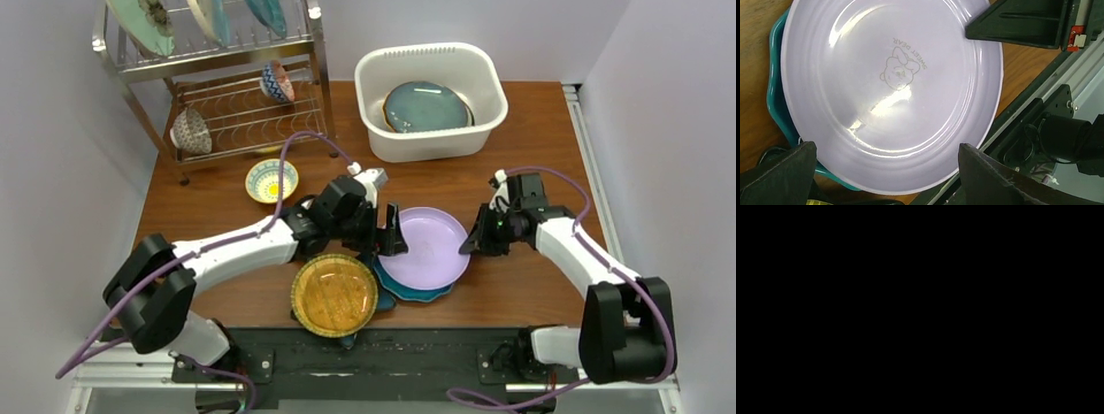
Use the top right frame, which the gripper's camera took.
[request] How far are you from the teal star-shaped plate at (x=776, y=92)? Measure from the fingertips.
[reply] 89 mm
